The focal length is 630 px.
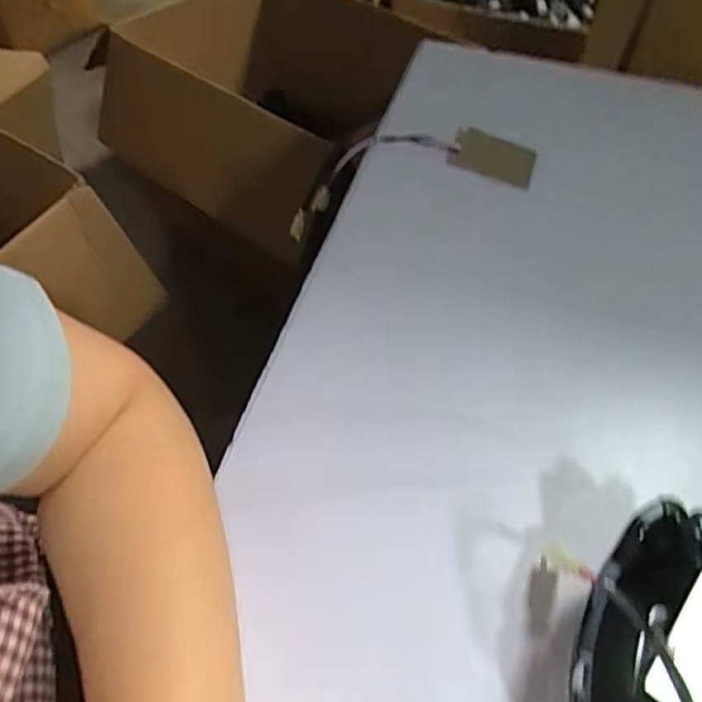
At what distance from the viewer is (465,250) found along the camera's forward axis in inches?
23.63

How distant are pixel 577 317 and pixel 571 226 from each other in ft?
0.290

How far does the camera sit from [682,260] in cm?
56.2

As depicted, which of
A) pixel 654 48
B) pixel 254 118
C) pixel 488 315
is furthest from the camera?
pixel 254 118

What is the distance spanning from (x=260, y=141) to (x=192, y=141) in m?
0.219

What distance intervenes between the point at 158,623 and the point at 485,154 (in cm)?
47.8

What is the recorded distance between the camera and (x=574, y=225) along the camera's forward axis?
569 mm

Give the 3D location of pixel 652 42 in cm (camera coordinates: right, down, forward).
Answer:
(36.6, -37.4, 76.9)

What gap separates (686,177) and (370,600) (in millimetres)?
468

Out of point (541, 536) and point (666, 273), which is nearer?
point (541, 536)

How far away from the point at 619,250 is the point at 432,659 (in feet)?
1.333

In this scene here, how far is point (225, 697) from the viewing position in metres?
0.241

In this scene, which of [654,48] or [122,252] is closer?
[654,48]

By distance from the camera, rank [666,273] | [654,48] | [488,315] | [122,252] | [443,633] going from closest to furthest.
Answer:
[443,633] → [666,273] → [488,315] → [654,48] → [122,252]

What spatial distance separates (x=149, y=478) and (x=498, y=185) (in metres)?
0.405

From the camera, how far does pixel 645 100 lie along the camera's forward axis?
0.621 m

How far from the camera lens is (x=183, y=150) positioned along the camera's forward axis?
4.518 feet

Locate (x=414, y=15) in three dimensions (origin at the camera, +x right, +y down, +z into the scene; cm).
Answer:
(14.0, -74.3, 140.5)

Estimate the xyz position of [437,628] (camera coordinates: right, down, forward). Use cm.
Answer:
(4.4, 14.2, 32.6)

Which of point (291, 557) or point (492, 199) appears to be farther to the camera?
point (492, 199)

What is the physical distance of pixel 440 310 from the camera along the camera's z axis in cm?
63.8

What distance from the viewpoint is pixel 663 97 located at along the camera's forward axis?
2.020 feet

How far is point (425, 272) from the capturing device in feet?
2.019
